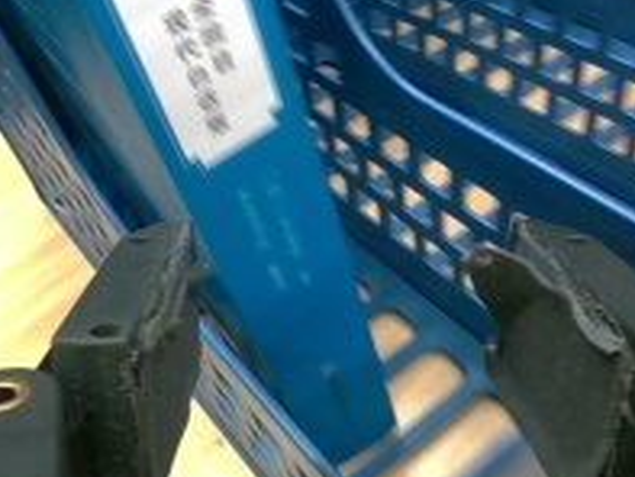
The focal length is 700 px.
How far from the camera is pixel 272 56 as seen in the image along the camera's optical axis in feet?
0.394

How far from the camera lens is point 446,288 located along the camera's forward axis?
0.781 feet

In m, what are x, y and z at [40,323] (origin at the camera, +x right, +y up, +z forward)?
(-0.112, -0.035, 0.277)

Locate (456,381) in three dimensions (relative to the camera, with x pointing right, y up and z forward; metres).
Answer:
(0.046, -0.048, 0.231)

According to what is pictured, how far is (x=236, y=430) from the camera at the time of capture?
0.632 ft

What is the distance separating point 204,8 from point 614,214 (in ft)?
0.309

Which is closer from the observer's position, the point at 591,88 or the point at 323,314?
the point at 323,314

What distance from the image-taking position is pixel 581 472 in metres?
0.083

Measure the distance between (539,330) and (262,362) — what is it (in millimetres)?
84

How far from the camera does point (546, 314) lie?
93 millimetres

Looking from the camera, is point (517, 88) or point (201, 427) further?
point (517, 88)

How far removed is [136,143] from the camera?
12.6 cm

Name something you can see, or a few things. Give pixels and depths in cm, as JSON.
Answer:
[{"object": "blue book", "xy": [269, 214], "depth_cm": 13.8}]

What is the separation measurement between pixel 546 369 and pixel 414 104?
11.4 centimetres

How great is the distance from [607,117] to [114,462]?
223 millimetres

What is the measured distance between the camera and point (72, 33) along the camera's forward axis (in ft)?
0.377

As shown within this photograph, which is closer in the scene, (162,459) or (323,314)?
(162,459)

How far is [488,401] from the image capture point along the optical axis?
0.734 feet
